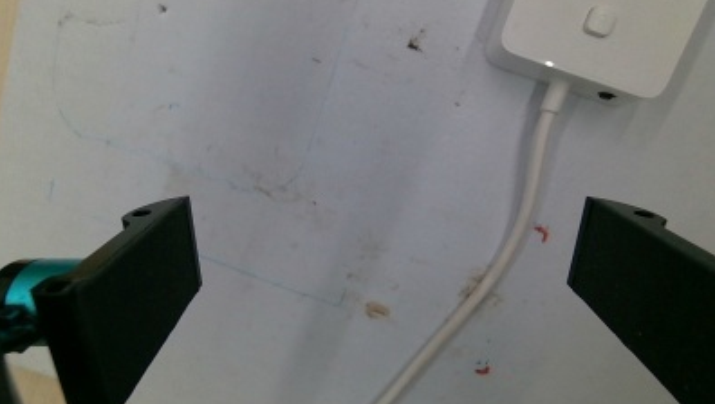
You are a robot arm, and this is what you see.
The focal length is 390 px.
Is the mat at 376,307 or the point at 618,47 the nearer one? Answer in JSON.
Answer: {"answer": "point at 618,47"}
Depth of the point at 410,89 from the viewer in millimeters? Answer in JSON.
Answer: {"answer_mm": 236}
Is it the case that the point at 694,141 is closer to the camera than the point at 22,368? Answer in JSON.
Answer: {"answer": true}
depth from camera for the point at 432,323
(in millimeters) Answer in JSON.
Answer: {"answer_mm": 254}
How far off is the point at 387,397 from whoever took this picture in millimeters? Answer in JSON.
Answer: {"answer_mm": 260}
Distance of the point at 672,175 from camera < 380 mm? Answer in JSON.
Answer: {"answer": true}
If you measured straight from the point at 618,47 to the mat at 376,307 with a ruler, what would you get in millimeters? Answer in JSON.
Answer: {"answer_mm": 196}
